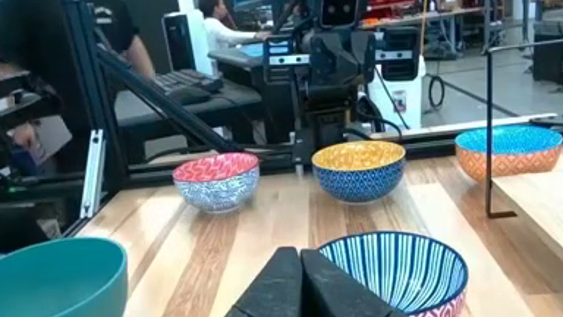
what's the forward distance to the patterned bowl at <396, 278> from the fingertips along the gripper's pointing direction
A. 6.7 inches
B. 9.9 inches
B
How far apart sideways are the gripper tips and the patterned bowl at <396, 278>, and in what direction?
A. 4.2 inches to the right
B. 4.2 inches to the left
A
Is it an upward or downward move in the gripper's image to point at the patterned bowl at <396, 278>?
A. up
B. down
B
